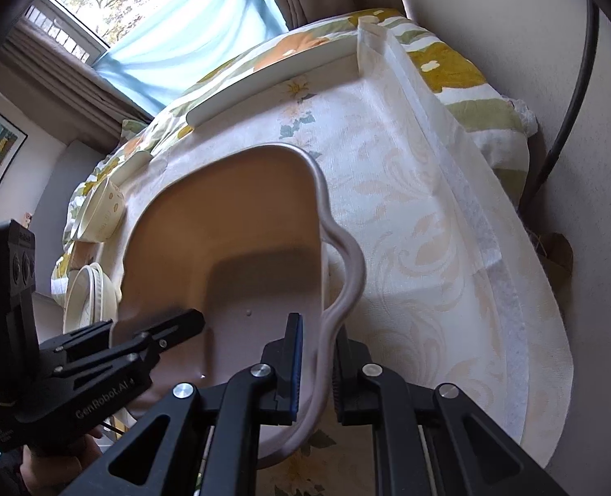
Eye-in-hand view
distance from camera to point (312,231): 148 mm
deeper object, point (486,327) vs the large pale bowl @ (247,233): The large pale bowl @ (247,233)
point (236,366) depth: 150 mm
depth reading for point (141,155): 339 mm
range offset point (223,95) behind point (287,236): 102 mm
